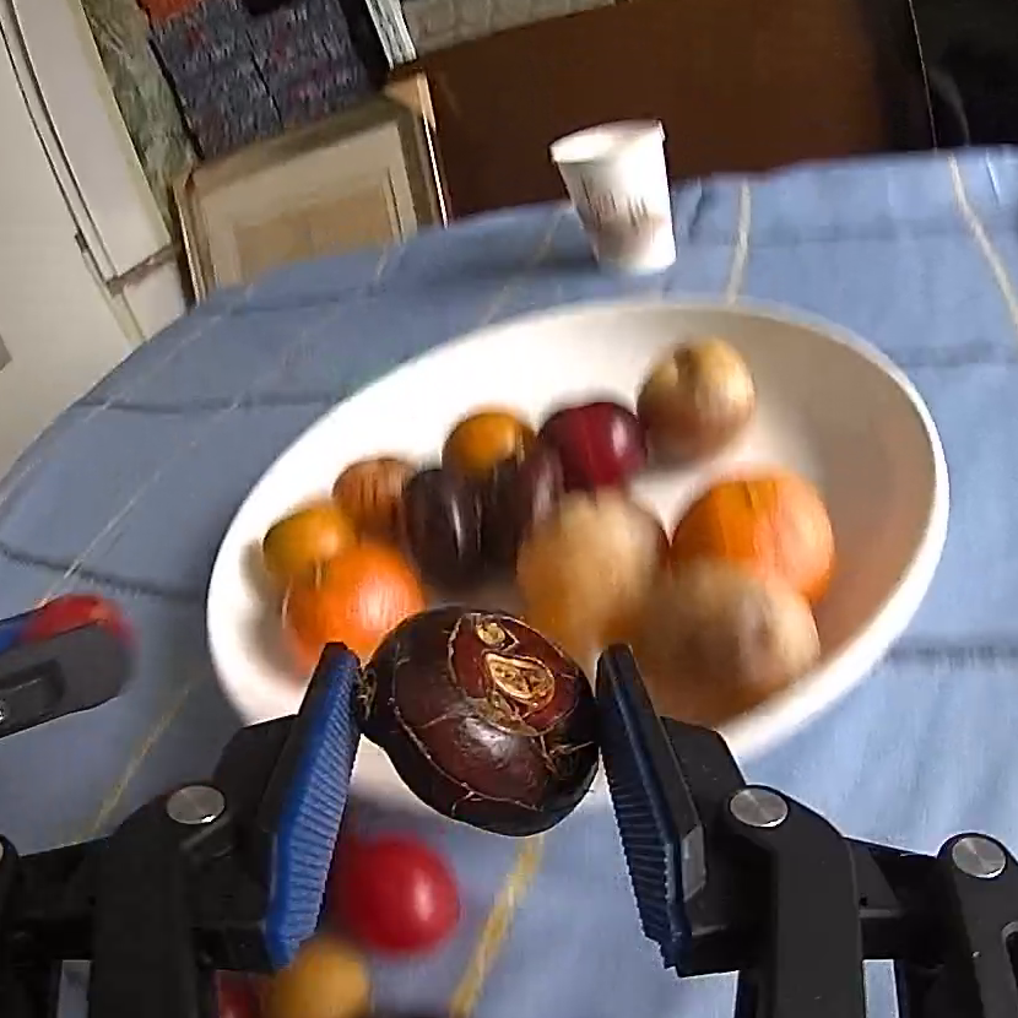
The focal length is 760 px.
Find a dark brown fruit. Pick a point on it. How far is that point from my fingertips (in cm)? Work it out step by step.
Where the fingertips would meet: at (487, 682), depth ≈ 12.9 cm
Dark brown fruit: at (486, 720), depth ≈ 10.8 cm
Ahead = object depth - fingertip depth = 10.8 - 12.9 = -2.1 cm
Right of the fingertips ≈ 0.0 cm
Down from the fingertips ≈ 0.0 cm
Distance = √(ahead² + right² + down²) = √((-2.1)² + 0.0² + 0.0²) = 2.1 cm
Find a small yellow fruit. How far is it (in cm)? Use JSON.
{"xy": [320, 990], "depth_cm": 14.2}
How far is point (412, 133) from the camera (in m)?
1.27
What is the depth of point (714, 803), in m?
0.08
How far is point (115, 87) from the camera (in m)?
1.39
